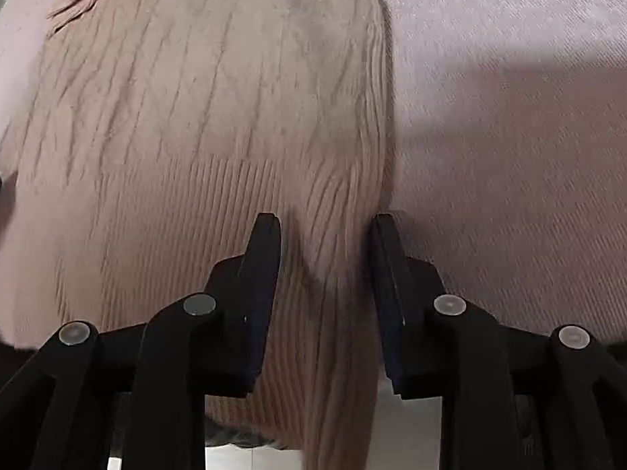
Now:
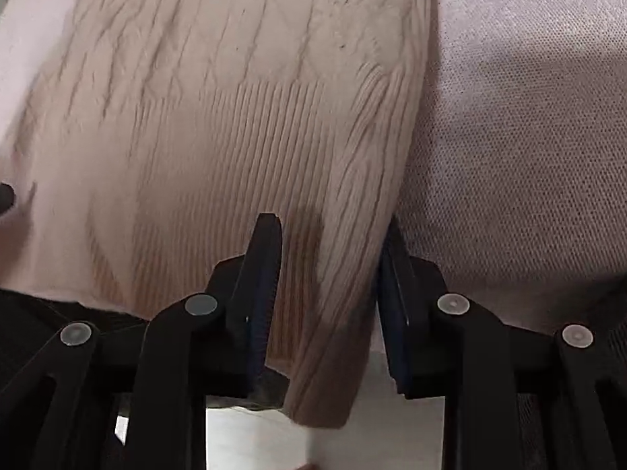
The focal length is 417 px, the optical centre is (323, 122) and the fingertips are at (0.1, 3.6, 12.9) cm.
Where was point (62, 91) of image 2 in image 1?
[28, 148]
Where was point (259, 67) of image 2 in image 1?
[211, 140]
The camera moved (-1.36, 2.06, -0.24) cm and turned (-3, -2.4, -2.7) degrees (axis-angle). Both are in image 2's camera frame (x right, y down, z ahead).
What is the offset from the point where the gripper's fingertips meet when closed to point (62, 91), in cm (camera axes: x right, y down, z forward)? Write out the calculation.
Match in image 1: (28, 148)
Lens distortion: too large to triangulate
Depth ≈ 27.9 cm
Right of the camera ≈ -20.4 cm
Down from the camera ≈ -2.4 cm
From the fingertips = (right, down, depth) - fingertips = (-20.4, -2.4, 27.9) - (0.1, 3.6, 12.9) = (-20.5, -6.0, 15.0) cm
Between the fingers? no
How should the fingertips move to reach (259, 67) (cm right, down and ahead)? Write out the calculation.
Match in image 1: (211, 140)
Lens distortion: small
Without the rotation = (211, 140) rotated by (3, 2.4, 2.7) degrees = (229, 113)
Disparity in y = 113 - 67 = 46 px
Pixels from centre = 113 - 122 = -9 px
Depth = (focal length * move down - pixels from centre * move ahead) / disparity = (417 * 2.06 - (-9) * (-0.24)) / 46 = (859.02 - 2.16) / 46 = 856.86 / 46 = 18.6 cm
Right of the camera = (x - centre x) * depth / focal length = (259 - 323) * 18.6 / 417 = -2.9 cm
Down from the camera = (y - centre y) * depth / focal length = (67 - 122) * 18.6 / 417 = -2.5 cm
From the fingertips = (right, down, depth) - fingertips = (-2.9, -2.5, 18.6) - (0.1, 3.6, 12.9) = (-3.0, -6.1, 5.7) cm
Between the fingers? no
